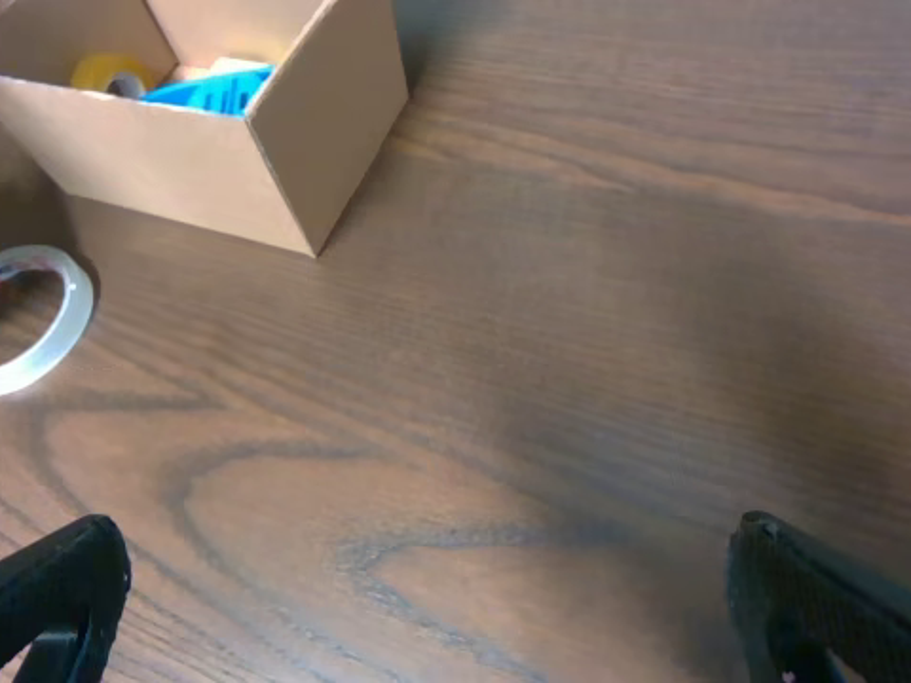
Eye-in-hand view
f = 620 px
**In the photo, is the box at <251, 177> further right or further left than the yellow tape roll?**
Right.

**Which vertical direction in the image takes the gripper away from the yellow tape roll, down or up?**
Down.

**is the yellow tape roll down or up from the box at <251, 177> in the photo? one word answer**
Up.

